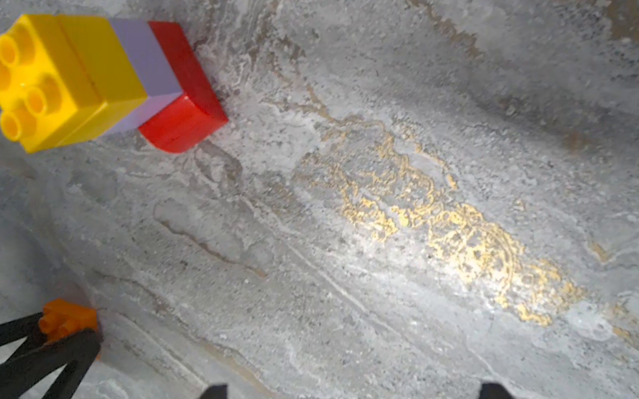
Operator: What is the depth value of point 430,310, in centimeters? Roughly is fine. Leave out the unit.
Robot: 19
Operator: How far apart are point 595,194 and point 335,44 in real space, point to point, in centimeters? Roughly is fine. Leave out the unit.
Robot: 11
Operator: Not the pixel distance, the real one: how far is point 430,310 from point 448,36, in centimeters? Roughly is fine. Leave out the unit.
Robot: 11
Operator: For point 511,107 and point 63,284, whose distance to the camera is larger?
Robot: point 63,284
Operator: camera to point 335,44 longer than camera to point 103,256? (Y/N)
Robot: N
